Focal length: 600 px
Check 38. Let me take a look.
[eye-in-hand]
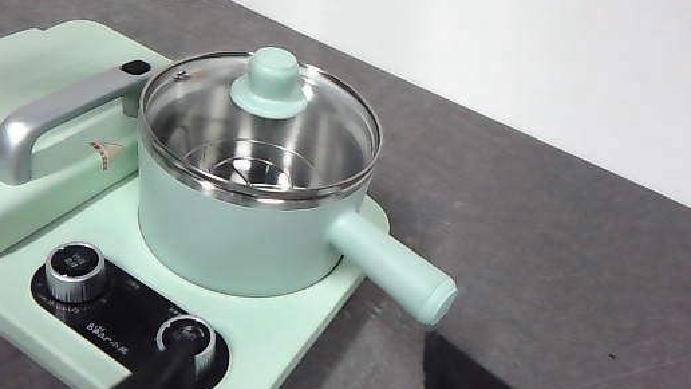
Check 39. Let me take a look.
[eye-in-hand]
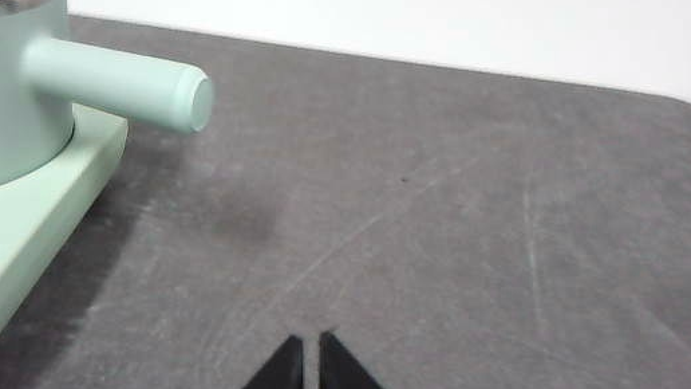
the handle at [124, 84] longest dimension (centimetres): 9
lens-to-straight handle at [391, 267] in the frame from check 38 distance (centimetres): 35
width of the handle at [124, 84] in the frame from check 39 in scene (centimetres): 3
